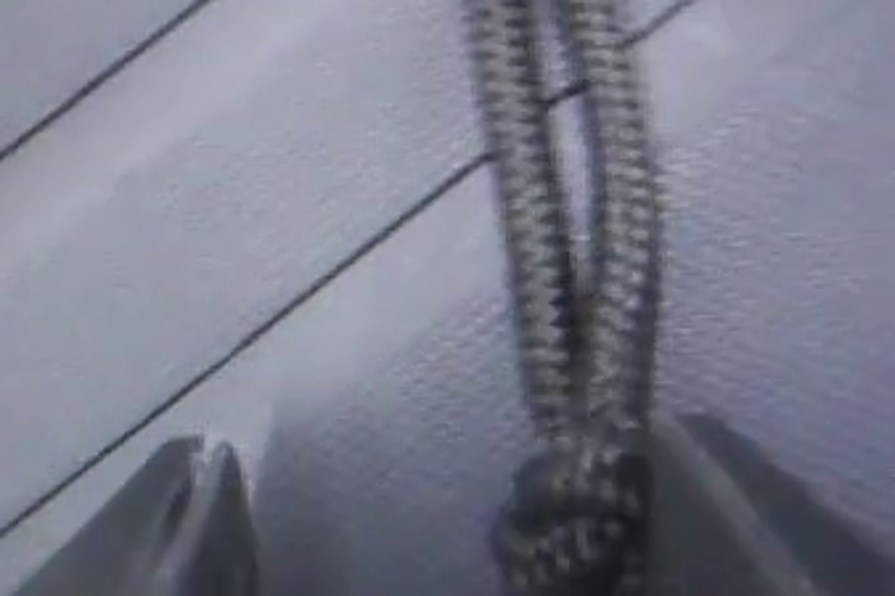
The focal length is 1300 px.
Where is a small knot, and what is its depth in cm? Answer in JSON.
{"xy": [567, 531], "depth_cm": 12.2}
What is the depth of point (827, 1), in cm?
13.5
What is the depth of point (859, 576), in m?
0.086
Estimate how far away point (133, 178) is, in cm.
14.8
